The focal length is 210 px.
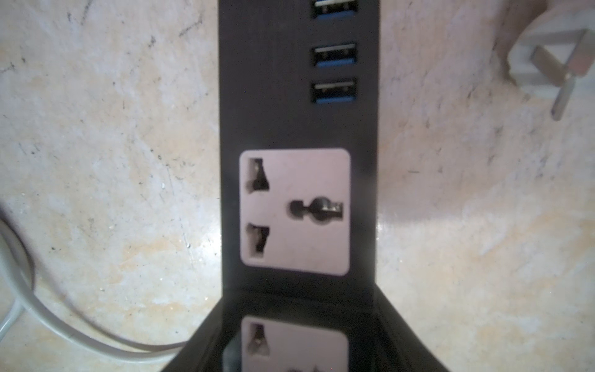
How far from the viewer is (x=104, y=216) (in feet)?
0.465

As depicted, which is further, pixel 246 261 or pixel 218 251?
pixel 218 251

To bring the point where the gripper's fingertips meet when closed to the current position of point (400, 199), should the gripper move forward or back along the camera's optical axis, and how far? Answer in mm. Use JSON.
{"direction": "forward", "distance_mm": 24}

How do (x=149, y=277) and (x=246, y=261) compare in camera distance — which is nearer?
(x=246, y=261)

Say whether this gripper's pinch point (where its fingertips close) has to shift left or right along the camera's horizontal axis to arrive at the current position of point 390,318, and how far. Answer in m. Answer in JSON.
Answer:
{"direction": "right", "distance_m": 0.030}

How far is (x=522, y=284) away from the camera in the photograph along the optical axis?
12.7 centimetres

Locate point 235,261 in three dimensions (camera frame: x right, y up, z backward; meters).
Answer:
(-0.021, -0.024, -0.069)

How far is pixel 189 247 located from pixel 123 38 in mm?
118

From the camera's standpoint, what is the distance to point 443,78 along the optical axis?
0.329 ft

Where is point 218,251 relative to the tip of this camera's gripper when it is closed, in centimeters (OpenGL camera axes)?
(-5.6, 0.7, -4.6)

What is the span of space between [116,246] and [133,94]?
10.2 centimetres

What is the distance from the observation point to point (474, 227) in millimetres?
120

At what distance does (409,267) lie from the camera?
131 millimetres

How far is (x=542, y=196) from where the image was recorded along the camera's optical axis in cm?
11.1

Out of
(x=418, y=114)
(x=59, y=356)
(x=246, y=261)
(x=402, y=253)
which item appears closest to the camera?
(x=246, y=261)

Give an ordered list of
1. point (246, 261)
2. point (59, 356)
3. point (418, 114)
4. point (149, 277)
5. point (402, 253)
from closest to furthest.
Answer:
1. point (246, 261)
2. point (418, 114)
3. point (402, 253)
4. point (149, 277)
5. point (59, 356)

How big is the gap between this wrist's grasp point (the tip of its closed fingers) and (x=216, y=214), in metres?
0.074

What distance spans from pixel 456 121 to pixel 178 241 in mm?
179

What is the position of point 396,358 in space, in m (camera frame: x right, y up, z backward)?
(0.028, -0.047, -0.059)

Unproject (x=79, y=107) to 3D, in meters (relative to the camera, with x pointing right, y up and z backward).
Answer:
(-0.129, 0.041, -0.122)

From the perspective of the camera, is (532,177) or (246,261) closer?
(246,261)

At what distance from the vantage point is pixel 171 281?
0.153m

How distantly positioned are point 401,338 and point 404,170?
0.077 metres

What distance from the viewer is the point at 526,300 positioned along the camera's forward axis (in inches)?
5.12

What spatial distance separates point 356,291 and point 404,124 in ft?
0.273

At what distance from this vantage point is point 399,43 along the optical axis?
98 mm

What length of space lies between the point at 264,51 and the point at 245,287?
71 mm
